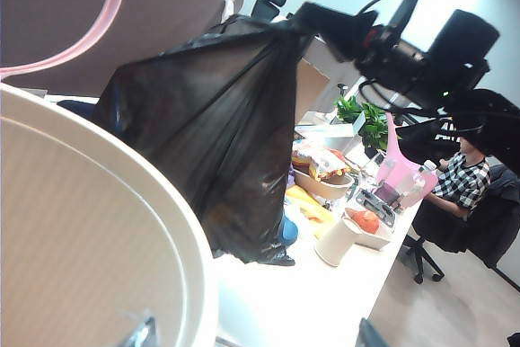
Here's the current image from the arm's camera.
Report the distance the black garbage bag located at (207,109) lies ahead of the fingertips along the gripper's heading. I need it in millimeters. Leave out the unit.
381
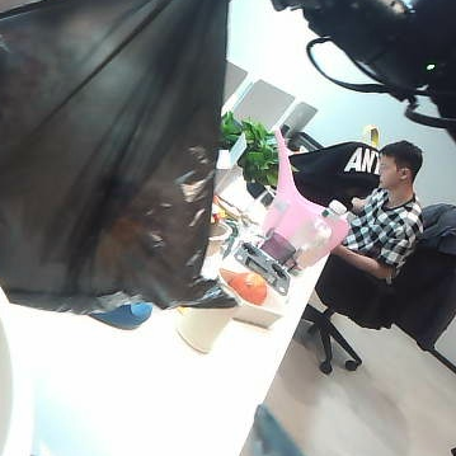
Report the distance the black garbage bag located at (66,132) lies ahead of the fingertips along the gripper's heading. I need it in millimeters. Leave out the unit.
353
